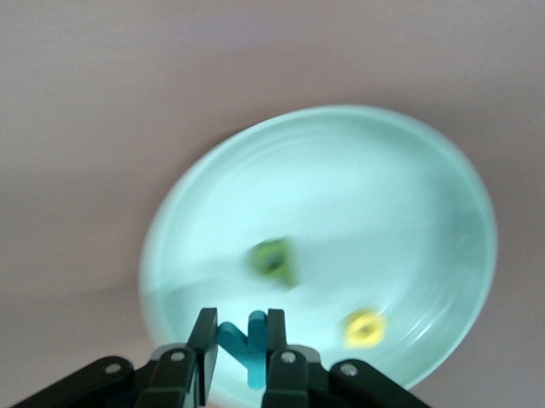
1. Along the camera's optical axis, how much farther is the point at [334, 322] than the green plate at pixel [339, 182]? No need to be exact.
Estimated 31 mm.
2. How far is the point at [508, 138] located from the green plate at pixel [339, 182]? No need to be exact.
Best guess: 108 mm.
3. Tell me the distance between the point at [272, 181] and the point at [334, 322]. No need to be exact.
Looks like 107 mm.
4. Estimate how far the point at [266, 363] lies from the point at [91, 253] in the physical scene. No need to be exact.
About 140 mm, straight-line.
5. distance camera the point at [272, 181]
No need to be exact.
204 mm or so.
